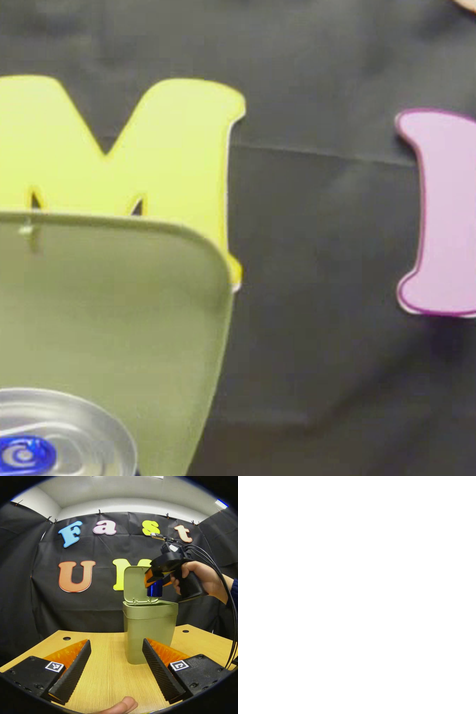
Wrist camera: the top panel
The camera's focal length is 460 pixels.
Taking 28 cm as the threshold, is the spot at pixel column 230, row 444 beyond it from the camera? Yes.
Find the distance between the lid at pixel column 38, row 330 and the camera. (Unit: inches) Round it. Approximately 7 in.
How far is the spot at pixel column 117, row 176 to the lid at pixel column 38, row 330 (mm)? Approximately 365 mm.
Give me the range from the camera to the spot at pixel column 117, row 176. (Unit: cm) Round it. Approximately 52 cm.
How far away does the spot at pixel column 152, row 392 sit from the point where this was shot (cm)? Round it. Approximately 21 cm.
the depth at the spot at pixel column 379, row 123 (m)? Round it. Approximately 0.58 m.
